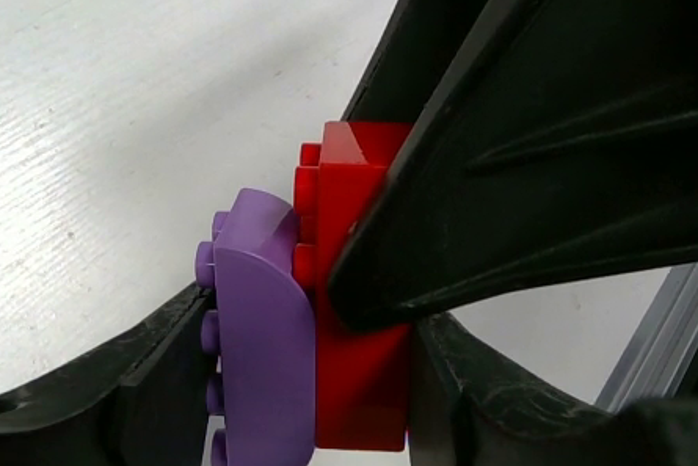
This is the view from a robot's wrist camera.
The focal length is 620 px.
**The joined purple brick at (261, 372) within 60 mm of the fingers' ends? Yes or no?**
yes

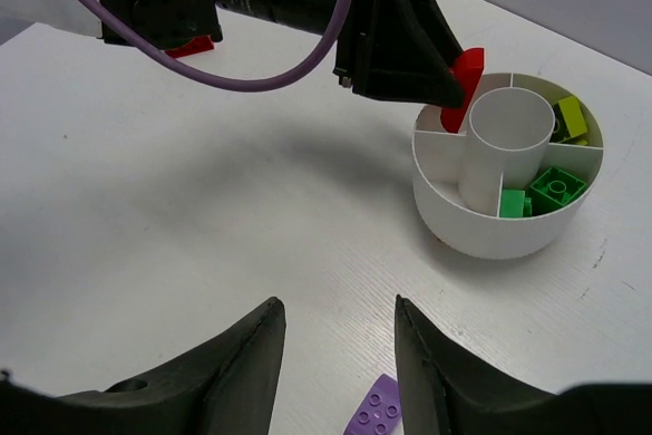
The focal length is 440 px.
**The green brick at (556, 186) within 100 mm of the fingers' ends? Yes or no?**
no

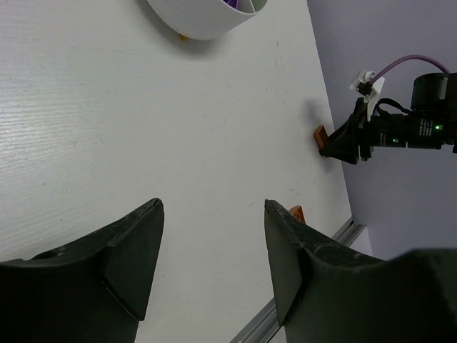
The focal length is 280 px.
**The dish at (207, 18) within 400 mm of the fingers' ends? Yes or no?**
yes

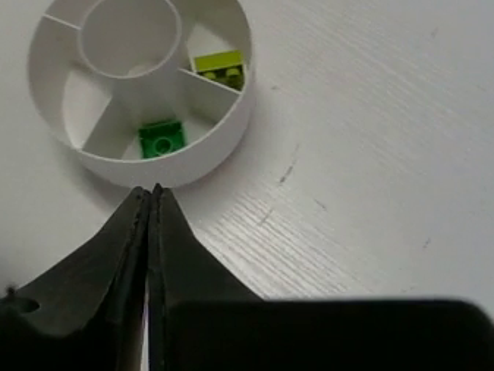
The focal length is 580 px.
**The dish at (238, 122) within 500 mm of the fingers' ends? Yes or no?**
yes

